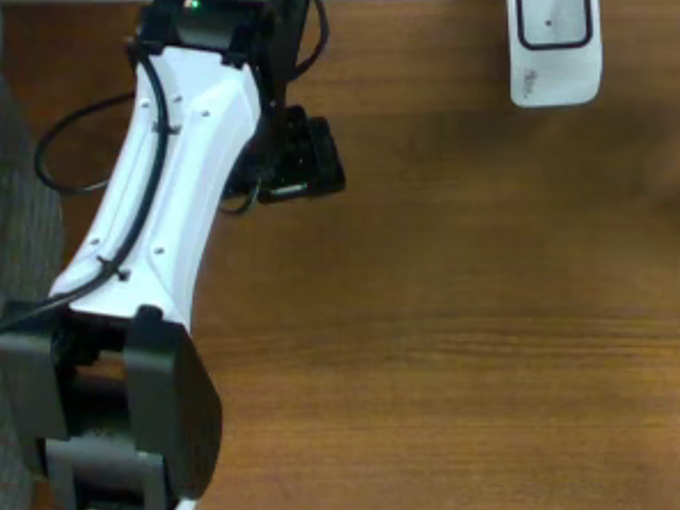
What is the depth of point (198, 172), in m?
0.58
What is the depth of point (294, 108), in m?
0.82
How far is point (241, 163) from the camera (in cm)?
75.3
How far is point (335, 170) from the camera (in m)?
0.83
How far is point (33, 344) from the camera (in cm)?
51.8
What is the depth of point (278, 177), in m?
0.80
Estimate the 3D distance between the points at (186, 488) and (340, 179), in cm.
33.7
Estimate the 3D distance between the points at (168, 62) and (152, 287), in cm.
15.2
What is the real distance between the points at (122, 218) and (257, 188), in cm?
24.3
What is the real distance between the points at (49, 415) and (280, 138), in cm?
28.5
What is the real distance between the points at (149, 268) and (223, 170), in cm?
10.1
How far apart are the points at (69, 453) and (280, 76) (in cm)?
26.5
